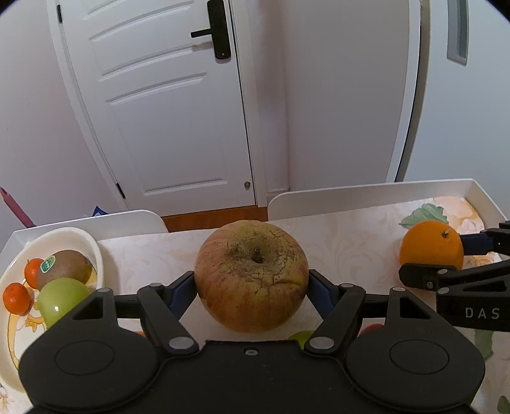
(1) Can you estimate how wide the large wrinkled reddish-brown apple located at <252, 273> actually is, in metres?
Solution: Just about 0.064 m.
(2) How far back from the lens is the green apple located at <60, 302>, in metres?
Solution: 0.128 m, roughly.
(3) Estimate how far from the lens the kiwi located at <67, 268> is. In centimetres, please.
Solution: 17.1 cm.
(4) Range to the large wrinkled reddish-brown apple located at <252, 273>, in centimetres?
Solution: 11.7 cm, roughly.
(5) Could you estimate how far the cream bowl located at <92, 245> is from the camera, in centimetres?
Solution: Looks like 19.1 cm.
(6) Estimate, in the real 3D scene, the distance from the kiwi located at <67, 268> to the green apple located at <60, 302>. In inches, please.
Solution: About 2.2 in, straight-line.
